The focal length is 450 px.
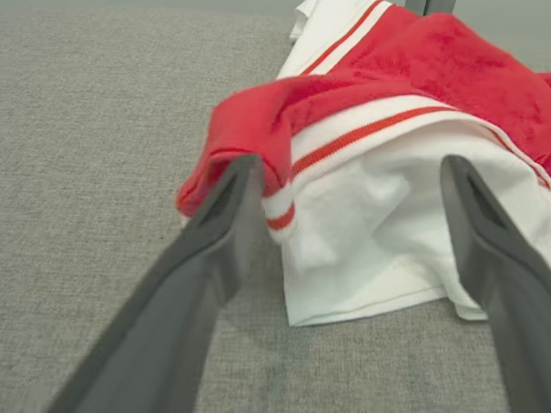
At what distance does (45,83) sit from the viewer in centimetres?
28.0

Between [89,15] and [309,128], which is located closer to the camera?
[309,128]

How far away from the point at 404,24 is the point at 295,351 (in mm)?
196

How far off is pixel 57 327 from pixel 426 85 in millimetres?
197

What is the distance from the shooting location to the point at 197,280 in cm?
7.7

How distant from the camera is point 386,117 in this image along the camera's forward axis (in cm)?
13.9

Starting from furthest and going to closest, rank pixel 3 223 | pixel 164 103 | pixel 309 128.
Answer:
1. pixel 164 103
2. pixel 3 223
3. pixel 309 128

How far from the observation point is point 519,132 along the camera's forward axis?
0.21 m

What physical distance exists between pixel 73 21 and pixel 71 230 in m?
0.21

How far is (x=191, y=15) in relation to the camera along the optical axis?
1.162 ft

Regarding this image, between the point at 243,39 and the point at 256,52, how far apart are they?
0.02 meters

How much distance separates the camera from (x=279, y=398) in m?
0.16

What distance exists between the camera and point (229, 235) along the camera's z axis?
84 millimetres

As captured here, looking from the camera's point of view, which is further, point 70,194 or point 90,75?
point 90,75

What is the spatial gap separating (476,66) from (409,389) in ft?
0.55

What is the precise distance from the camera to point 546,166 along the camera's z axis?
7.57 inches

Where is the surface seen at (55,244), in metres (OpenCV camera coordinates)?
(-0.091, 0.015, 0.201)

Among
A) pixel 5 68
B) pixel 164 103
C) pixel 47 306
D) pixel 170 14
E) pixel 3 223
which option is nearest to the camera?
pixel 47 306

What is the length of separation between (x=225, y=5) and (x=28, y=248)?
0.54 metres

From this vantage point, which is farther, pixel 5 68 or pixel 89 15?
pixel 89 15

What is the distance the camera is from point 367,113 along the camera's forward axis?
144 mm

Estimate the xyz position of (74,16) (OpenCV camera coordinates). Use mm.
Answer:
(-155, -146, 344)

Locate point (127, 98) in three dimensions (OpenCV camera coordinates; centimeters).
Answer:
(-8.6, -6.4, 26.7)
